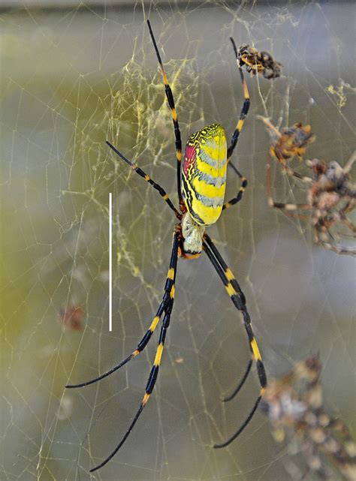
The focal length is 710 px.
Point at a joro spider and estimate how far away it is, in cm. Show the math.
Position in the image: (193, 238)
Endpoints: (215, 444), (230, 39)
Span in pixels = sqrt((230 - 215)^2 + (444 - 39)^2) = 405 px
Physical span ≈ 7.0 cm
Depth = focal length * physical span / span in pixels = 710 * 7.0 / 405 = 12.3 cm
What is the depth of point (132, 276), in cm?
18.5
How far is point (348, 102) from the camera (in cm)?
17.3
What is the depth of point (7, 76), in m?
0.172
